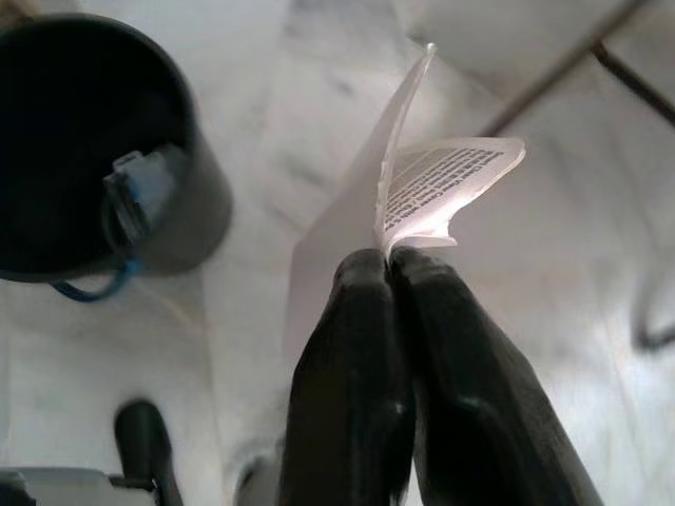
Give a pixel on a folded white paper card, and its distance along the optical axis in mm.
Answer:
(422, 183), 123 mm

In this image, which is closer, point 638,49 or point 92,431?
point 92,431

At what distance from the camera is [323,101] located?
0.759 m

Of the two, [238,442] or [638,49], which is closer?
[238,442]

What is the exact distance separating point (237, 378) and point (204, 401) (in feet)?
0.207

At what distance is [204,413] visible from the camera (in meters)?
0.692

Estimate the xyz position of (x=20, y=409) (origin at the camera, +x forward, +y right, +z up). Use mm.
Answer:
(688, -501, -256)

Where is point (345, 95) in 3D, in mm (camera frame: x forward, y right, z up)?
(763, 14, 268)

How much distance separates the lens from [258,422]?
27.34 inches

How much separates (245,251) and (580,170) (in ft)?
2.105

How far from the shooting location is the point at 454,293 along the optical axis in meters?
0.068

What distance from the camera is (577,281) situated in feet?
2.461

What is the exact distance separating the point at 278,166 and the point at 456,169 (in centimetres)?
64.0

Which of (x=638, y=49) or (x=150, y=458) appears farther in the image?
(x=638, y=49)

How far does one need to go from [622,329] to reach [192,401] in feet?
2.386

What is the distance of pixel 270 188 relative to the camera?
0.737m

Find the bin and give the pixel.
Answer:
(89, 158)

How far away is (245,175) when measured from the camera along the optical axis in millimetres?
738

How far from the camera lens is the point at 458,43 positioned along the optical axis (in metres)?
0.819
